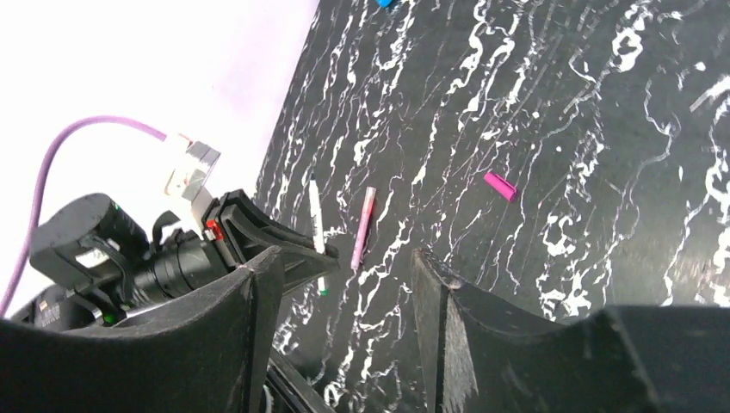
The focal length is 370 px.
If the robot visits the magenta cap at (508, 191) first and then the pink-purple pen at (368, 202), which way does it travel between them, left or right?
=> left
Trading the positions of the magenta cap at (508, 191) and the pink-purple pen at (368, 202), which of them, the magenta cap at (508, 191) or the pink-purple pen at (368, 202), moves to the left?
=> the magenta cap
